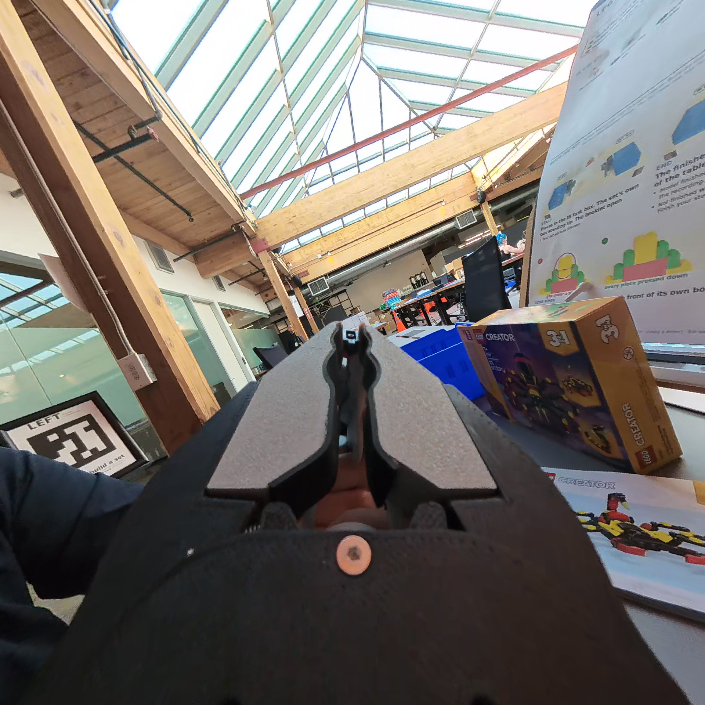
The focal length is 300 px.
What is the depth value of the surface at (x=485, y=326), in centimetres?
Maybe 34.1 centimetres.
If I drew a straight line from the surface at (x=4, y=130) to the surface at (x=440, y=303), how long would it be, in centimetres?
They're about 453.6 centimetres apart.
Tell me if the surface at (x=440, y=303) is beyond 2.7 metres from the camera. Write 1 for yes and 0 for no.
1
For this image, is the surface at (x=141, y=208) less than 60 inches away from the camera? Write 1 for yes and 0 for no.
0
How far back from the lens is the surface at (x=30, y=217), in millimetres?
2499 millimetres.
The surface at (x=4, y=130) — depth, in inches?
The camera is 37.2 inches from the surface at (x=4, y=130).
